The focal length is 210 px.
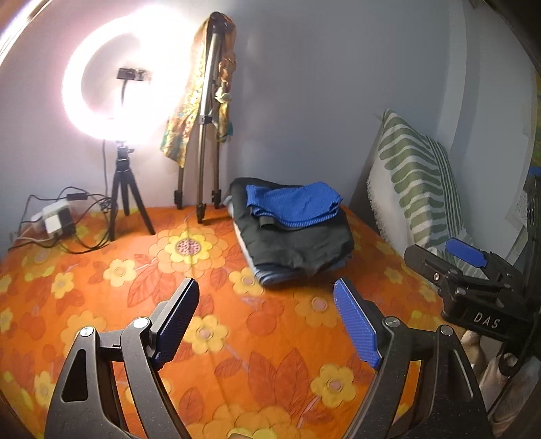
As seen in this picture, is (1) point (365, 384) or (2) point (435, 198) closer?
(1) point (365, 384)

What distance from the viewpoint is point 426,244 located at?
1.654 feet

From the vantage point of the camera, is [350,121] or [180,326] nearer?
[180,326]

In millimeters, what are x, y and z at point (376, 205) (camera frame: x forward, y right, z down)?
(653, 382, -66)

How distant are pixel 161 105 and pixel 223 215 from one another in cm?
32.9

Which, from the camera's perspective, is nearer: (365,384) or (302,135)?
(365,384)

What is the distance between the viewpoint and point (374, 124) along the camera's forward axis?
629 mm

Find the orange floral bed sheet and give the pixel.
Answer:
(203,304)

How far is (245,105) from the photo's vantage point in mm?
464

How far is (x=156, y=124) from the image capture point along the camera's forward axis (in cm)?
39.7

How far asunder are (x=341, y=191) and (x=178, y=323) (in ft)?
2.528

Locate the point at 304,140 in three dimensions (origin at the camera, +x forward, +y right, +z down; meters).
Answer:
(0.580, 0.112, -0.251)

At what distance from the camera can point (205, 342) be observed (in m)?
0.258

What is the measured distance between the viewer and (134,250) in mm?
376

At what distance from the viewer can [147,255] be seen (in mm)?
375

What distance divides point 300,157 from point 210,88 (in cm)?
34.6

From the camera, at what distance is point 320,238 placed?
16.67 inches

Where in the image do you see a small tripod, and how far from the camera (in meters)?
(125, 189), 0.401 meters

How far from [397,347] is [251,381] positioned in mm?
244
